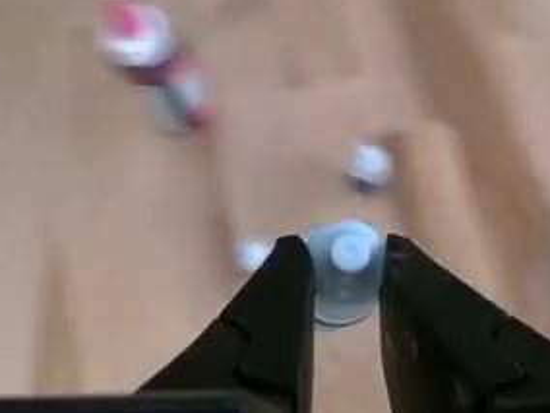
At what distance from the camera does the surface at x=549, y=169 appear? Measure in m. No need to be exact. Approx. 0.35 m.
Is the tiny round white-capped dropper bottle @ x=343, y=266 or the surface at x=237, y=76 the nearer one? The tiny round white-capped dropper bottle @ x=343, y=266.
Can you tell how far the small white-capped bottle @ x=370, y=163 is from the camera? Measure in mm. Approx. 316 mm.
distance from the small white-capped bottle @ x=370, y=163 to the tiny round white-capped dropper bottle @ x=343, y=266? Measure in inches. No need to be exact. Approx. 9 in.
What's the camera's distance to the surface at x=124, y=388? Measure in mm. Approx. 342 mm.
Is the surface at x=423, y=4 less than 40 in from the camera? Yes.
